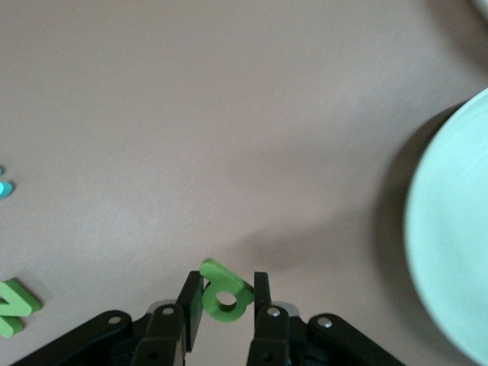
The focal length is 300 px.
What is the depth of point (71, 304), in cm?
21.0
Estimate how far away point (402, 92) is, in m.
0.201
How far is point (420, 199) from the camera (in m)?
0.183
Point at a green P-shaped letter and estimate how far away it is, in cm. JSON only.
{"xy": [223, 280], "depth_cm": 15.1}
